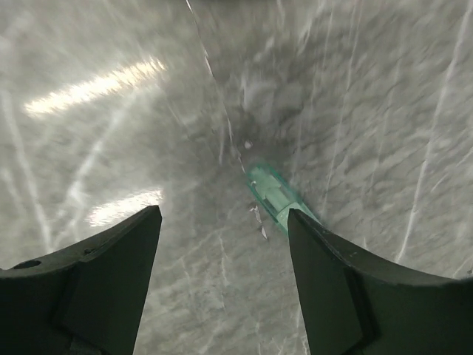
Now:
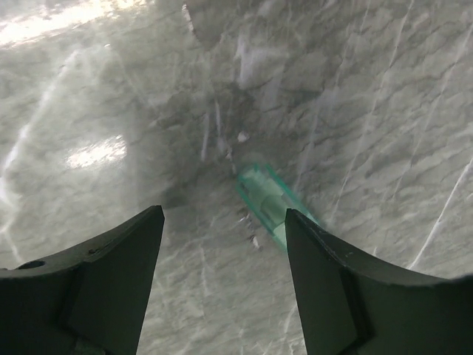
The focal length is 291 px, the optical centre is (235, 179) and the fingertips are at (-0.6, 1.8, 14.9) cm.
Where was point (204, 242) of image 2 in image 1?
[222, 233]
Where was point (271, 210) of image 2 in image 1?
[274, 200]
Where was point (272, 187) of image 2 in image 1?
[273, 181]
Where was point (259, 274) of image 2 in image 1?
[268, 264]
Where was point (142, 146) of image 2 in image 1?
[176, 154]
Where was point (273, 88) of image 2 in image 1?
[267, 108]
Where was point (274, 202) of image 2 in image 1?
[275, 193]
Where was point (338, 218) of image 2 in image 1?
[329, 210]
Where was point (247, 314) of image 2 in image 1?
[261, 306]
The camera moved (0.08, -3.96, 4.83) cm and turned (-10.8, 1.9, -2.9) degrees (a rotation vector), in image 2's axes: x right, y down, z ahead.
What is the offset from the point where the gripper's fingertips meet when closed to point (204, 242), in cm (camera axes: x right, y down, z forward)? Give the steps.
In image 1: (222, 233)
Lens distortion: small
With the camera's turn undone = (222, 233) rotated by (10.8, -1.9, 2.9) degrees = (211, 177)
Disparity in y = 177 − 242 = -65 px
Pixels from centre = 177 − 179 = -2 px
Depth = (focal length × move down − pixels from centre × move ahead) ÷ disparity = (291 × (-3.96) − (-2) × 4.83) ÷ (-65) = (-1152.36 − (-9.66)) ÷ (-65) = -1142.7 ÷ (-65) = 17.6 cm
Right of the camera = (x − centre x) × depth ÷ focal length = (204 − 235) × 17.6 ÷ 291 = -1.9 cm
Down from the camera = (y − centre y) × depth ÷ focal length = (242 − 179) × 17.6 ÷ 291 = 3.8 cm
Offset = (right, down, depth) − fingertips = (-1.9, 3.8, 17.6) − (-0.6, 1.8, 14.9) = (-1.3, 2.0, 2.7) cm
Between the fingers? no
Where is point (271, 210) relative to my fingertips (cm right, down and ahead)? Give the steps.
In image 1: (274, 200)
Lens distortion: small
With the camera's turn undone = (274, 200) rotated by (10.8, -1.9, 2.9) degrees = (265, 147)
Disparity in y = 147 − 210 = -63 px
Pixels from centre = 147 − 179 = -32 px
Depth = (focal length × move down − pixels from centre × move ahead) ÷ disparity = (291 × (-3.96) − (-32) × 4.83) ÷ (-63) = (-1152.36 − (-154.56)) ÷ (-63) = -997.8 ÷ (-63) = 15.8 cm
Right of the camera = (x − centre x) × depth ÷ focal length = (271 − 235) × 15.8 ÷ 291 = 2.0 cm
Down from the camera = (y − centre y) × depth ÷ focal length = (210 − 179) × 15.8 ÷ 291 = 1.7 cm
Offset = (right, down, depth) − fingertips = (2.0, 1.7, 15.8) − (-0.6, 1.8, 14.9) = (2.6, -0.1, 0.9) cm
Between the fingers? maybe
